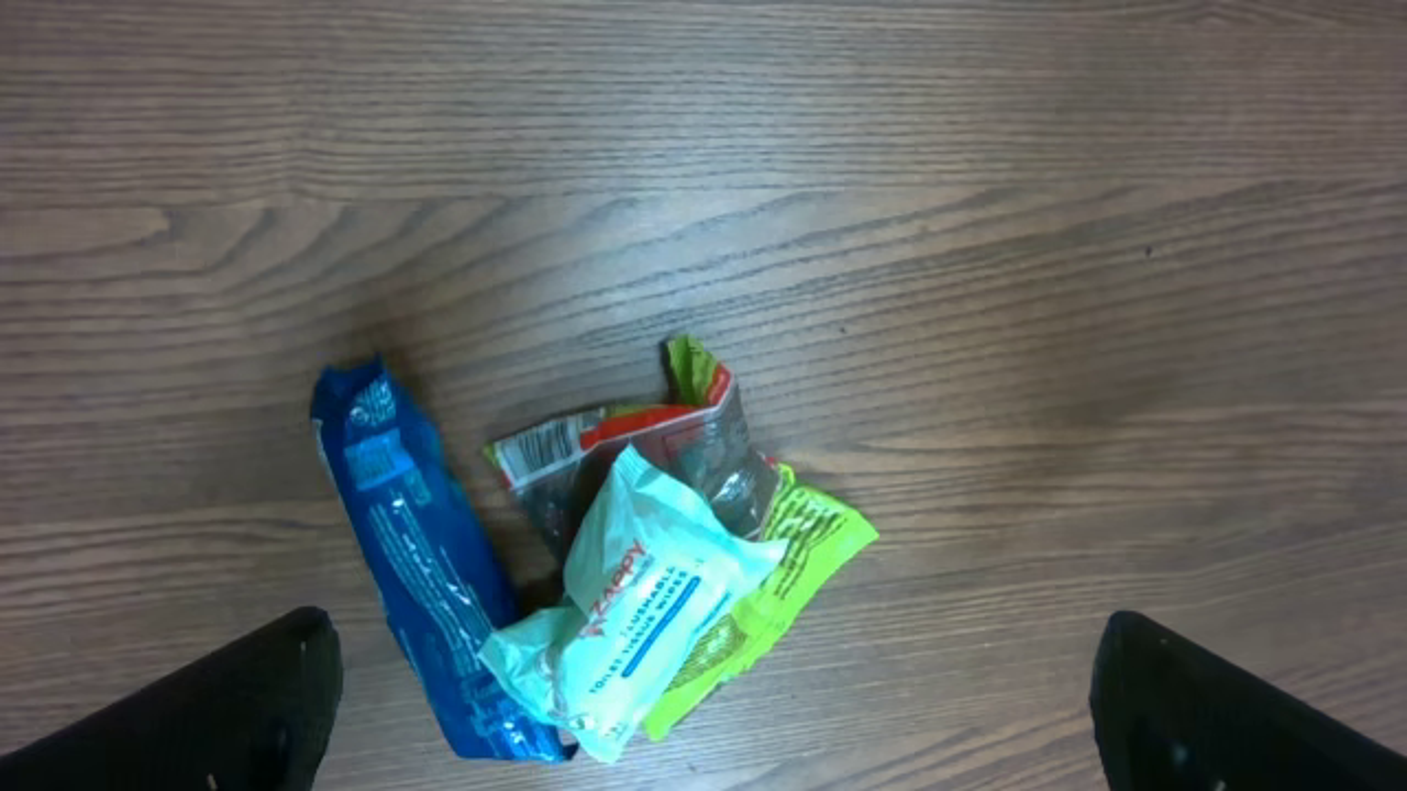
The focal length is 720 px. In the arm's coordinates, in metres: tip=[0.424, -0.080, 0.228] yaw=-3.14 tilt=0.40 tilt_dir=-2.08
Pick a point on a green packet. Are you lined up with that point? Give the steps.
Green packet: at (814, 519)
Where the gripper would land: (601, 427)
Gap right in the picture ≈ 0.103 m
Gap up in the picture ≈ -0.050 m
Picture right, in the arm's axes = (cos(yaw), sin(yaw)) = (cos(-3.14), sin(-3.14)) = (-1.000, -0.002)
Picture up, in the arm's axes = (-sin(yaw), cos(yaw)) = (0.002, -1.000)
Move = gap right × picture right + gap up × picture up = 0.103 × (-1.000, -0.002) + (-0.050) × (0.002, -1.000) = (-0.103, 0.050) m
New position = tip + move = (0.424, -0.080) + (-0.103, 0.050) = (0.321, -0.030) m
Distance to move = √((-0.103)² + 0.050²) = 0.114 m
Lined up (within 0.02 m)? 0.114 ≥ 0.02, so no
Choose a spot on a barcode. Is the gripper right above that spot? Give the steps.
Barcode: at (539, 449)
Where the gripper would land: (601, 427)
Gap right in the picture ≈ -0.025 m
Gap up in the picture ≈ -0.011 m
Picture right, in the arm's axes = (cos(yaw), sin(yaw)) = (cos(-3.14), sin(-3.14)) = (-1.000, -0.002)
Picture up, in the arm's axes = (-sin(yaw), cos(yaw)) = (0.002, -1.000)
Move = gap right × picture right + gap up × picture up = -0.025 × (-1.000, -0.002) + (-0.011) × (0.002, -1.000) = (0.025, 0.011) m
New position = tip + move = (0.424, -0.080) + (0.025, 0.011) = (0.449, -0.069) m
Distance to move = √(0.025² + 0.011²) = 0.027 m
Lined up (within 0.02 m)? 0.027 ≥ 0.02, so no
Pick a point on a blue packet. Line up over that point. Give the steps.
Blue packet: at (442, 583)
Where the gripper would land: (601, 427)
Gap right in the picture ≈ -0.063 m
Gap up in the picture ≈ -0.062 m
Picture right, in the arm's axes = (cos(yaw), sin(yaw)) = (cos(-3.14), sin(-3.14)) = (-1.000, -0.002)
Picture up, in the arm's axes = (-sin(yaw), cos(yaw)) = (0.002, -1.000)
Move = gap right × picture right + gap up × picture up = -0.063 × (-1.000, -0.002) + (-0.062) × (0.002, -1.000) = (0.063, 0.062) m
New position = tip + move = (0.424, -0.080) + (0.063, 0.062) = (0.487, -0.018) m
Distance to move = √(0.063² + 0.062²) = 0.088 m
Lined up to begin with (within 0.02 m)? 0.088 ≥ 0.02, so no
